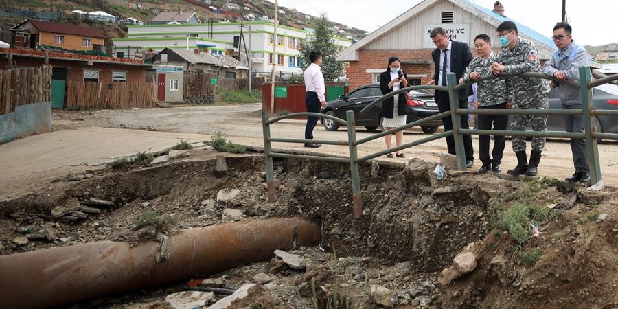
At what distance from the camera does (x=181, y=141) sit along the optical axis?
10.9 metres

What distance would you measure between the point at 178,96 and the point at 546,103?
35.4m

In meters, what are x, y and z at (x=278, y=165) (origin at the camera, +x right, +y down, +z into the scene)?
(-0.45, 0.16, 9.22)

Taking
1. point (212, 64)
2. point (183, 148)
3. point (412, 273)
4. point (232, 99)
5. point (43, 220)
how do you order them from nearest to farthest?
point (412, 273)
point (43, 220)
point (183, 148)
point (232, 99)
point (212, 64)

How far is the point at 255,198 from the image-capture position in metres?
8.66

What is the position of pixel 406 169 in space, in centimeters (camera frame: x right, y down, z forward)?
(107, 16, 691)

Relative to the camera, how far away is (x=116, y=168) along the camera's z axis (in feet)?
32.4

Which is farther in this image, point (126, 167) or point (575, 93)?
point (126, 167)

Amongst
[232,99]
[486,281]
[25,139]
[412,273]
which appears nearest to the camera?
[486,281]

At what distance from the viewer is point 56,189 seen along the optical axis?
9.04 m

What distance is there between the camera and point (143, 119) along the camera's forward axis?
22.7 metres

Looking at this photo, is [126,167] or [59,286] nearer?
[59,286]

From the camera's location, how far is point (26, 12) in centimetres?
7688

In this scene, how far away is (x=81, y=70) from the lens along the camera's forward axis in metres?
32.6

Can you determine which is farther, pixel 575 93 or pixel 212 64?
pixel 212 64

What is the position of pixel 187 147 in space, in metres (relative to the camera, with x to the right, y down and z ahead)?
(-2.04, -0.12, 10.55)

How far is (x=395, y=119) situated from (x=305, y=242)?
219 cm

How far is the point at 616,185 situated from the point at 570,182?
20.4 inches

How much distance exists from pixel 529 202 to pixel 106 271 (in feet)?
15.0

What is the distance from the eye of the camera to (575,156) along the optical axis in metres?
5.61

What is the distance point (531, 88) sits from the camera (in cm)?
607

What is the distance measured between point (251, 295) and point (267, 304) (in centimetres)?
25

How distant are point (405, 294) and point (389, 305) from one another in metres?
0.21
